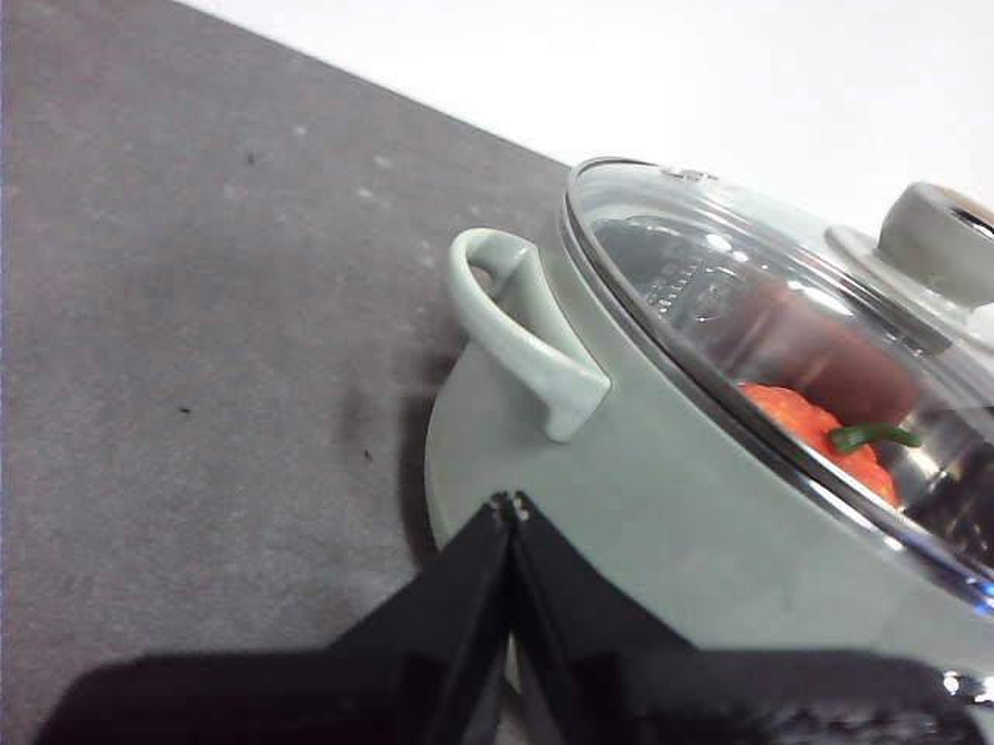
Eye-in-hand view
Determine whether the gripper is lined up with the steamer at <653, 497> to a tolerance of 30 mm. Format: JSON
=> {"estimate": false}
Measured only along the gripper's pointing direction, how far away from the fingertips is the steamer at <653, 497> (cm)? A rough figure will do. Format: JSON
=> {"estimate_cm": 5}
